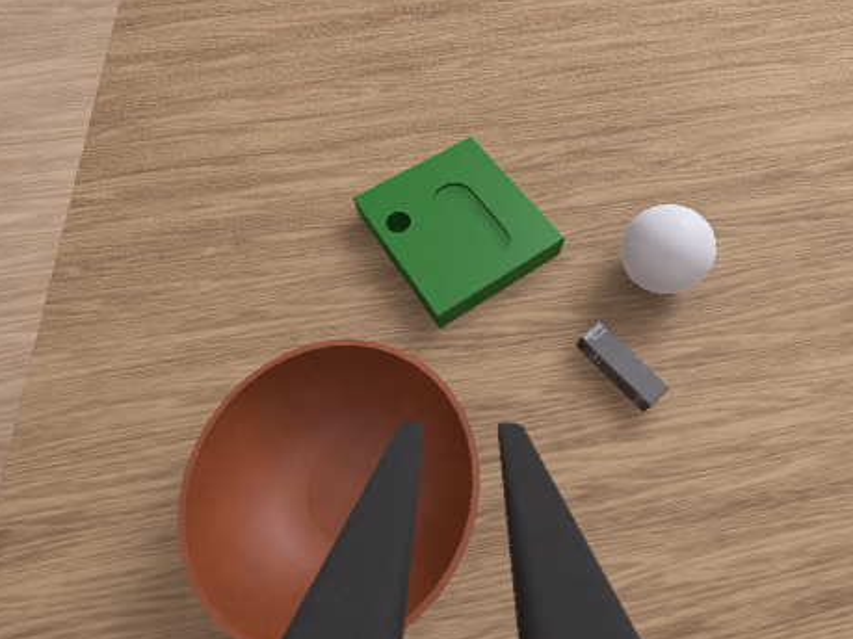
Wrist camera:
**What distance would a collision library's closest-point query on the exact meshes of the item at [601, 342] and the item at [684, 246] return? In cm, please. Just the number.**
3.3

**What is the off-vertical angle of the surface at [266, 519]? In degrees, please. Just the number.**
47

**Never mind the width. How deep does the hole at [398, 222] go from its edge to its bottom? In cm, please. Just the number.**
1.6

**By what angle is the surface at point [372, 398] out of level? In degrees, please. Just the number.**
47

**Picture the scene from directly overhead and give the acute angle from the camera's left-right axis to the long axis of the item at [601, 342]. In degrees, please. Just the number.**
52

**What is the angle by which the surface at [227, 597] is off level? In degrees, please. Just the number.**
77

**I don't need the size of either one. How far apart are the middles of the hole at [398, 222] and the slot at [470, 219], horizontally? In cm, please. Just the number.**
4.5

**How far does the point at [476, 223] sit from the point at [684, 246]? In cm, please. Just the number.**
12.1

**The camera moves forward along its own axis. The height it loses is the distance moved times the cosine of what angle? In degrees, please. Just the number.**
24

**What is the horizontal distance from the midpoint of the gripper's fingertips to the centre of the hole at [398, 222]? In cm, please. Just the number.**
15.8

